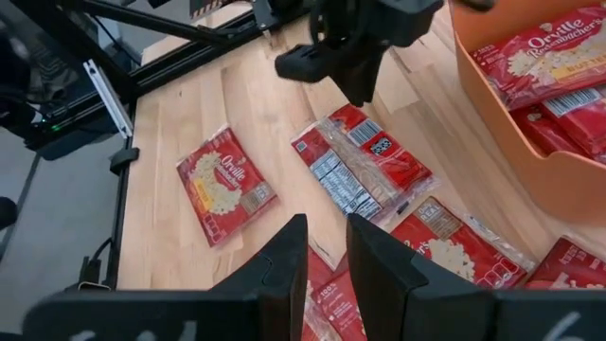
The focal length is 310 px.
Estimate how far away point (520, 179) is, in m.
0.30
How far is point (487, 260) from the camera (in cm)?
27.0
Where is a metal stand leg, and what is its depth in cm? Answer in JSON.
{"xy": [101, 84], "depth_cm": 56.6}
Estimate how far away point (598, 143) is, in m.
0.27
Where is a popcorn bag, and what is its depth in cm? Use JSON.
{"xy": [230, 192], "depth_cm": 40.9}
